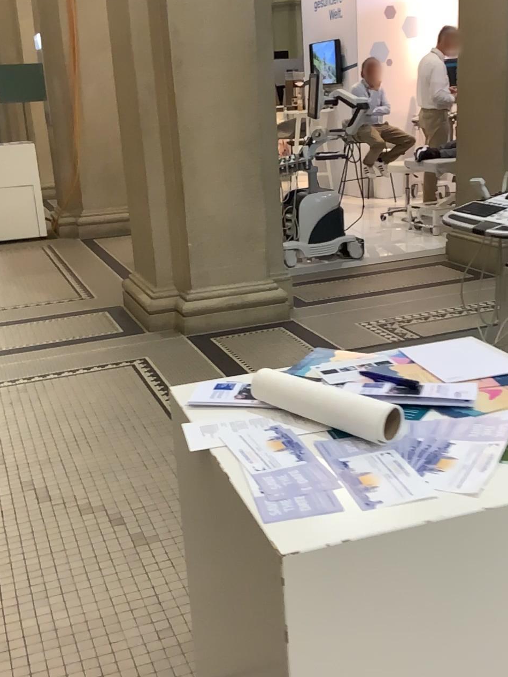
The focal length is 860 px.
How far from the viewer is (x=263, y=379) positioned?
1.34 metres

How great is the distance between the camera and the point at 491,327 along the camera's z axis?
3817 mm

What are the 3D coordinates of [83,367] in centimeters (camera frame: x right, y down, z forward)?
(-95, 16, 479)

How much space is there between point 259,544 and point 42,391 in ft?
12.0

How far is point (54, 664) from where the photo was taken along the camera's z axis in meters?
2.34

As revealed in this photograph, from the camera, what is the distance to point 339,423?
122 centimetres

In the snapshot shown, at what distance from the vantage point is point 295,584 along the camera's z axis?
946mm

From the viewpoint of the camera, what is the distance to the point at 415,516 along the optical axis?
0.99m

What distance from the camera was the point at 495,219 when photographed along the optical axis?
3224mm

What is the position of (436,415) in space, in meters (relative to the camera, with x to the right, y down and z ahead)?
(0.27, 0.11, 1.26)

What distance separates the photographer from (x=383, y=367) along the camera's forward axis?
1.44 meters

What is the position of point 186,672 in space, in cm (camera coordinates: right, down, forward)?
(-18, 88, 226)

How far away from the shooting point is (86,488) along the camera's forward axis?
338 cm
